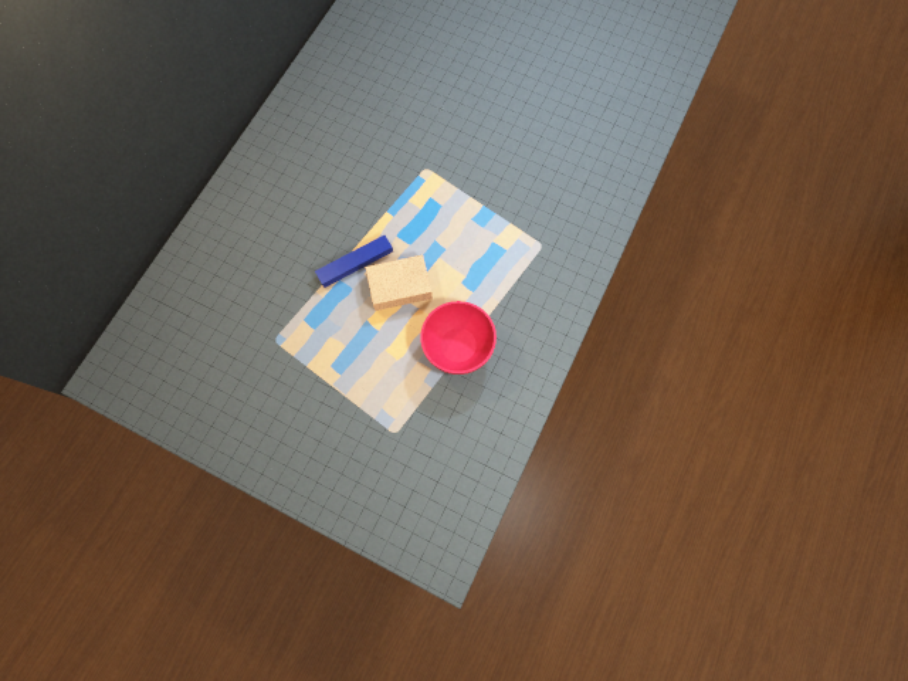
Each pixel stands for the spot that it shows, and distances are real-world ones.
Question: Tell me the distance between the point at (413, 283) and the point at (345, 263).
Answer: Approximately 146 mm

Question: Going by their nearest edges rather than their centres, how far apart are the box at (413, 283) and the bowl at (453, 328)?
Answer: Approximately 42 mm

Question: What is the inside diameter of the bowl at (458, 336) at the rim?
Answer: Approximately 130 mm

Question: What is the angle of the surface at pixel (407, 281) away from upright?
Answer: Approximately 90°

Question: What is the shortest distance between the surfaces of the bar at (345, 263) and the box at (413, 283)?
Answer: Approximately 18 mm

